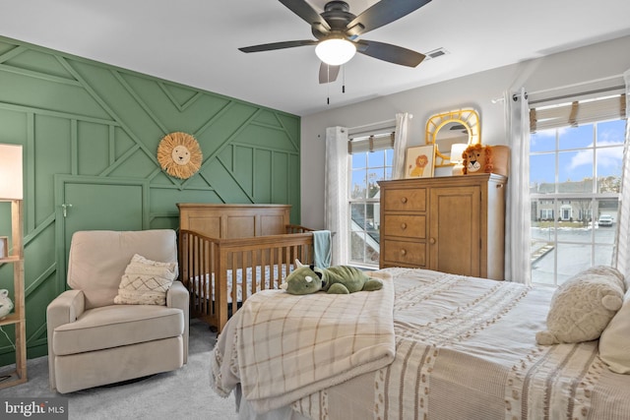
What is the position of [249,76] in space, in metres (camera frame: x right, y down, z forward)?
(-0.66, -1.34, 3.40)

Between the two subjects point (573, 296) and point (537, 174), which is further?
point (537, 174)

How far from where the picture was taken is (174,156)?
11.7 ft

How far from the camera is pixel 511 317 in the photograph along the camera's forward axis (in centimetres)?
142

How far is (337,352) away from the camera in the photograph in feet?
3.92

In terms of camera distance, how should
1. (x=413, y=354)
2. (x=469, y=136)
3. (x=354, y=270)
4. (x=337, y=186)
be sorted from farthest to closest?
(x=337, y=186), (x=469, y=136), (x=354, y=270), (x=413, y=354)

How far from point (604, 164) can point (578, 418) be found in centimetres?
275

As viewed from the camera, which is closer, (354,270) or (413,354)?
(413,354)

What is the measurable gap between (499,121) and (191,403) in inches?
134

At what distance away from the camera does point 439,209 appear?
298 cm

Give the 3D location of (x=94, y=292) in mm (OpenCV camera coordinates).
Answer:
(-1728, 647, 2652)

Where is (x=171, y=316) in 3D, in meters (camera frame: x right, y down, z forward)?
(-1.04, 0.77, 2.45)

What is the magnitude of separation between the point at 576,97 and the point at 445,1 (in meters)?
1.55

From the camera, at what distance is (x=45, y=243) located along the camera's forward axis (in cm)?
284

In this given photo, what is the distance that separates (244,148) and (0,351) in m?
2.93

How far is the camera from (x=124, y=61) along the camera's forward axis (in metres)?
3.07

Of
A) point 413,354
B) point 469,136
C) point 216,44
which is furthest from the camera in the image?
point 469,136

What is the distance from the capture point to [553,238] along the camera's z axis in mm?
2998

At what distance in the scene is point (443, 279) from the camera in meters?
2.10

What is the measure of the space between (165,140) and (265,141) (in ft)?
4.37

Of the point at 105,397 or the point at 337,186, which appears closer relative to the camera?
the point at 105,397

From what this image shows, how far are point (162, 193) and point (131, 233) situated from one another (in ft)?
2.21

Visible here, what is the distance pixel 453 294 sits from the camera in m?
1.76
